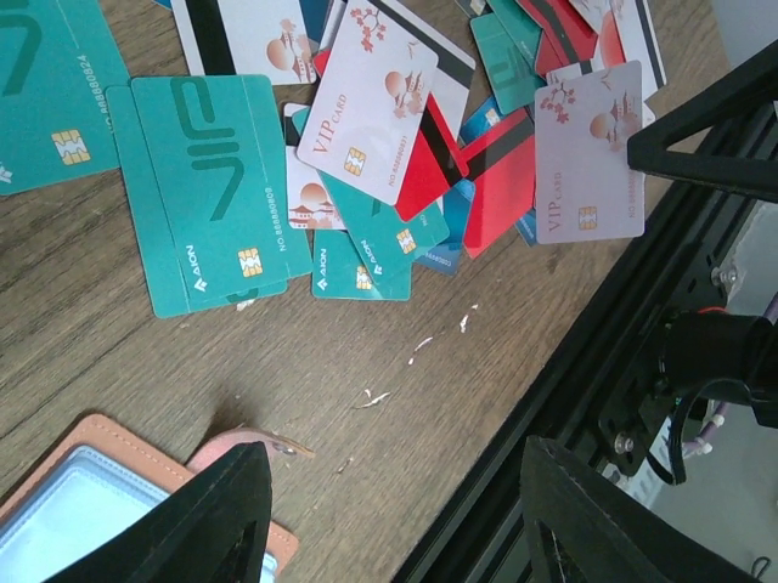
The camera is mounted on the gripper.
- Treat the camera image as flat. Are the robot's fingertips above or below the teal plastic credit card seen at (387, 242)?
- below
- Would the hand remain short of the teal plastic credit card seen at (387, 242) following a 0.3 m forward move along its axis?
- no
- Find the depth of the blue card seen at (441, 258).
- 0.254 m
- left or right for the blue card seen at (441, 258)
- right
